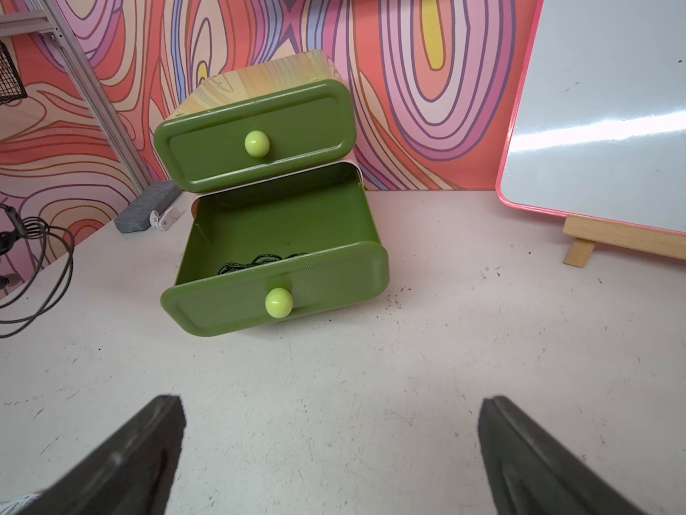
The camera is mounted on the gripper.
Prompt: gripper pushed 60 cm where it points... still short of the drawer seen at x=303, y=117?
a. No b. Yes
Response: a

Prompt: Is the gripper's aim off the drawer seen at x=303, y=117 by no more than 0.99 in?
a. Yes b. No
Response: b

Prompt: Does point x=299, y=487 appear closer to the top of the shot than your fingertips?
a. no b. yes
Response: a

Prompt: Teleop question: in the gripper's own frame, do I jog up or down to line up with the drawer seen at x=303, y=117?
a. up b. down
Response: a

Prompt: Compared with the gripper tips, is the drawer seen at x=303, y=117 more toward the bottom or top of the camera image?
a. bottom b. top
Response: b

